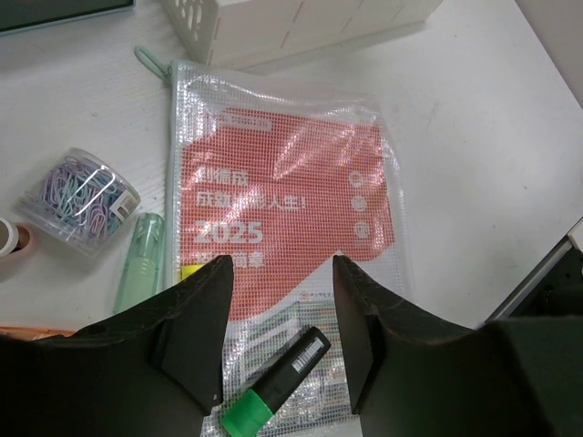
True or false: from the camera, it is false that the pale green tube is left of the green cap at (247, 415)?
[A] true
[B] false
B
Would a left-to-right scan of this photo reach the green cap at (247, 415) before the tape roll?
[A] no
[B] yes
A
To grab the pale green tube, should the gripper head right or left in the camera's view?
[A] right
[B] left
B
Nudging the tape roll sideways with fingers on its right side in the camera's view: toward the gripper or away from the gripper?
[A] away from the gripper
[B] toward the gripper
A
